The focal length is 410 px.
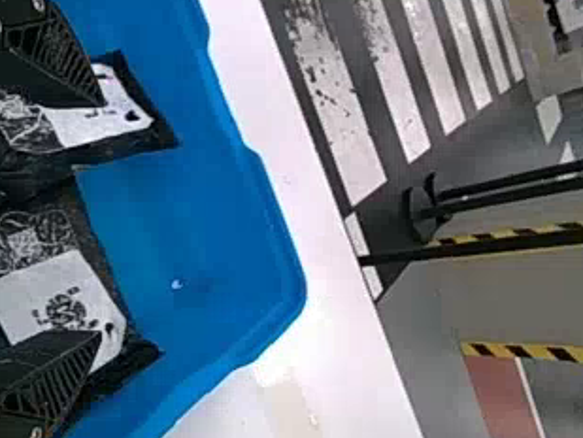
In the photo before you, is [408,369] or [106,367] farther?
[408,369]

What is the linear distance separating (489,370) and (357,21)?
7.791 ft

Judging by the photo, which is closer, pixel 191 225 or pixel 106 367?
pixel 106 367

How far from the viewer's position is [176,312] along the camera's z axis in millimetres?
294

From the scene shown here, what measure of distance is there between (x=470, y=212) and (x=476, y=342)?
2.579 feet

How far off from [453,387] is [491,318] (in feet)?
1.486

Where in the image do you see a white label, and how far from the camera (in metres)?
(119, 117), 0.245 metres

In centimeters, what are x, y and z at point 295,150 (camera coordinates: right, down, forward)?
(0.3, -7.4, 44.0)

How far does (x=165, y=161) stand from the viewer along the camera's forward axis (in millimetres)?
298

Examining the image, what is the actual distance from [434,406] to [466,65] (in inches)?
115.51

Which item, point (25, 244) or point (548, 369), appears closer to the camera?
point (25, 244)

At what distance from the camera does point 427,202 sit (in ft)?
8.244

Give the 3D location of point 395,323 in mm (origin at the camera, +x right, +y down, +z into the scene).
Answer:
(499, 512, 2051)

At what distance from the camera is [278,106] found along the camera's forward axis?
0.431 m

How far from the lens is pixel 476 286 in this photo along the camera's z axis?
236.1 cm

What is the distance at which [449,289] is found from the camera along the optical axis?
246.1 centimetres

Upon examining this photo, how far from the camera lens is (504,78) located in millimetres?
4745

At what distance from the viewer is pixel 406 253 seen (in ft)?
5.461
